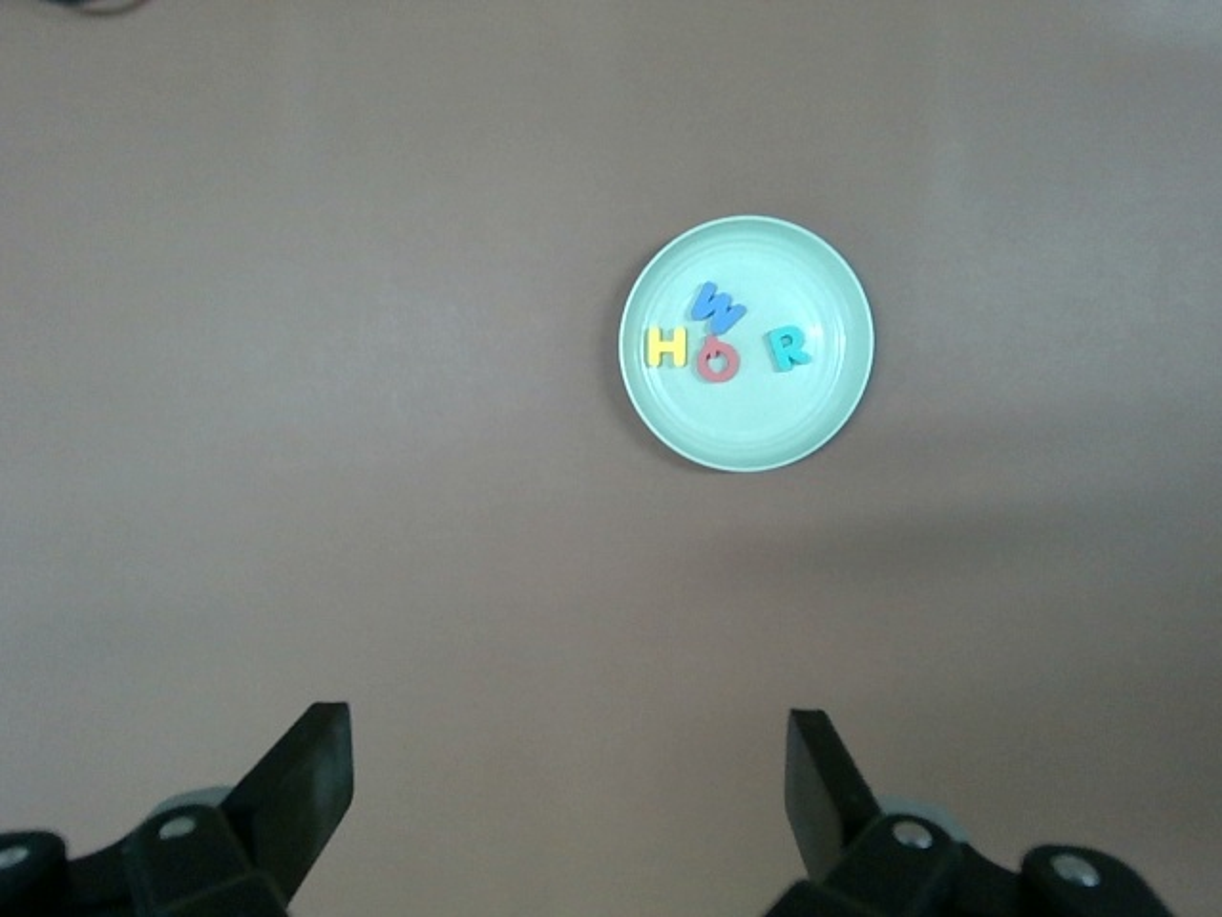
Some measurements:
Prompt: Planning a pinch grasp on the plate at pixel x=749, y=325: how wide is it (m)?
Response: 0.201 m

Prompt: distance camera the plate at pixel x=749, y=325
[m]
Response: 0.602 m

